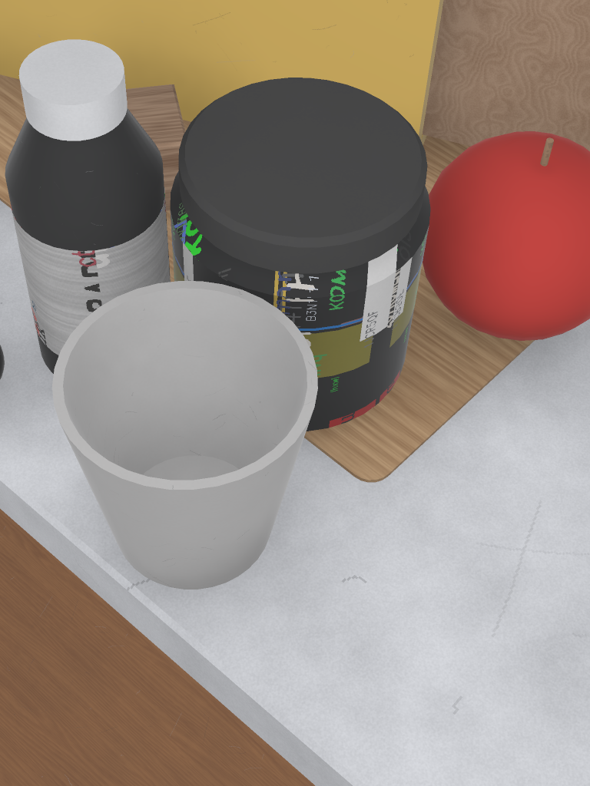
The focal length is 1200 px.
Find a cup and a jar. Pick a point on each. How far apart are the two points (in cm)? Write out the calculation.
Cup: at (187, 419), depth ≈ 39.7 cm
Jar: at (310, 224), depth ≈ 34.8 cm
Difference in the image plane ≈ 7.0 cm
Depth difference = 39.7 - 34.8 = 4.9 cm
Distance = √(difference in the image plane² + depth difference²) = √(7.0² + 4.9²) = 8.5 cm
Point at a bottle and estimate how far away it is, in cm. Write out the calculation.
Pixel: (83, 189)
Opposite edges: (13, 215), (164, 185)
Size in the image = √((164 - 13)² + (215 - 185)²) = 154 px
Real size ≈ 4.8 cm
Distance = focal length × real size / size in the image = 1200 × 4.8 / 154 = 37.4 cm
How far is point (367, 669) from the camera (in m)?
0.368
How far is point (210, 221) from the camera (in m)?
0.353
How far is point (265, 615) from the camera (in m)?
0.378
